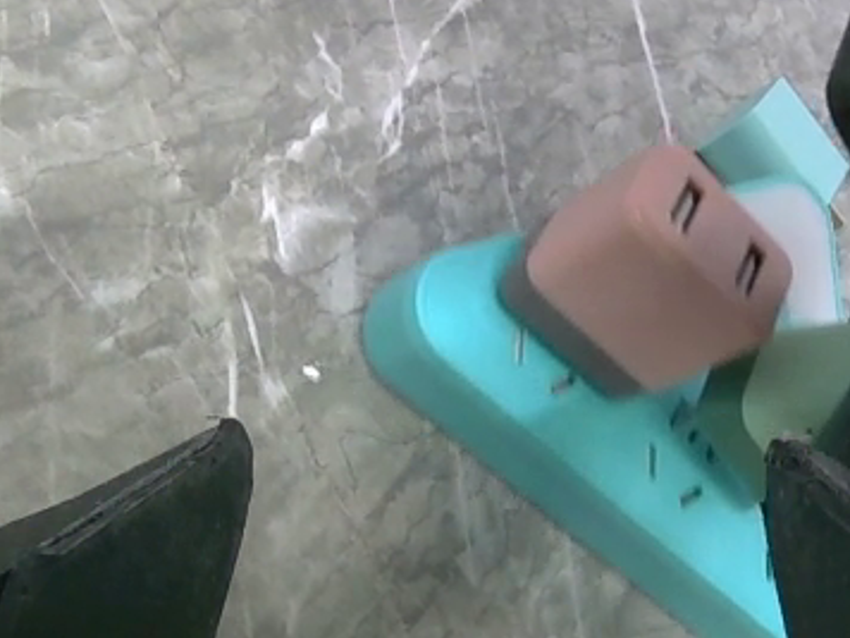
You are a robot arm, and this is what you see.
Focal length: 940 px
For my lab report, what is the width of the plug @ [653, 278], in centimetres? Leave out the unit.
4.8
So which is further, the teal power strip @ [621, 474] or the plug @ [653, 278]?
teal power strip
